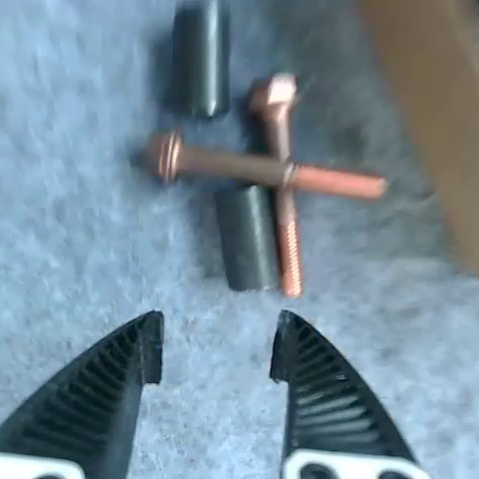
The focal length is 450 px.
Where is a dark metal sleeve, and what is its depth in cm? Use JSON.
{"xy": [243, 207], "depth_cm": 14.3}
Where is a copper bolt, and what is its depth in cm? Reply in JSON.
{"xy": [272, 99], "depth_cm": 13.9}
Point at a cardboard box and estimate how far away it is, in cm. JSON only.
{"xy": [450, 95], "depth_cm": 12.8}
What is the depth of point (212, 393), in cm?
16.2
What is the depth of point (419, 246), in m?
0.163
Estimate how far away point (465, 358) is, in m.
0.168
